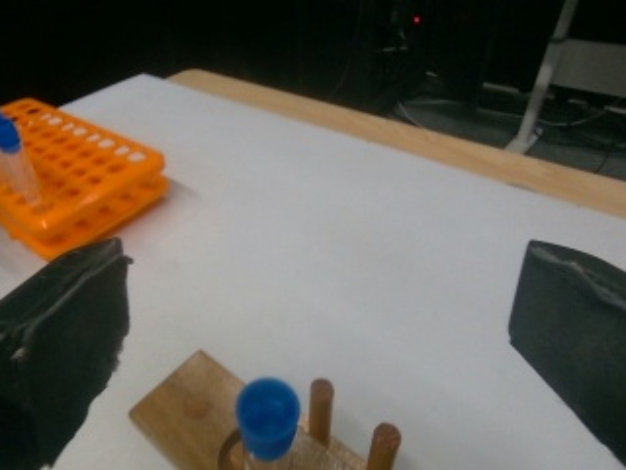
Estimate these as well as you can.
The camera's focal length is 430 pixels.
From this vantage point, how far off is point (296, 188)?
That's 15.8 inches.
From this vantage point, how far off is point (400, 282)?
That's 12.2 inches.
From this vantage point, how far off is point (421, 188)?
That's 15.7 inches.
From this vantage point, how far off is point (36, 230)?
That's 11.2 inches.
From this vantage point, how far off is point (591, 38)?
That's 64.7 inches.
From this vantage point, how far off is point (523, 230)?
That's 14.0 inches.
